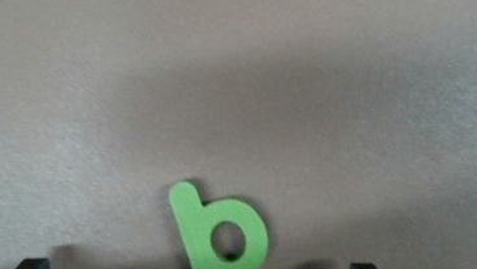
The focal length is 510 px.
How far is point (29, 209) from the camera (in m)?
0.158
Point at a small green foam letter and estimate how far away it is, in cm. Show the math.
Pixel: (197, 217)
Endpoints: (182, 240), (258, 215)
Size in the image = sqrt((258 - 182)**2 + (240 - 215)**2) = 80 px
Physical size ~ 2.4 cm
Depth = focal length * physical size / size in the image = 510 * 2.4 / 80 = 15.3 cm
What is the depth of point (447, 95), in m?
0.165
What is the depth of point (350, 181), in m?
0.161
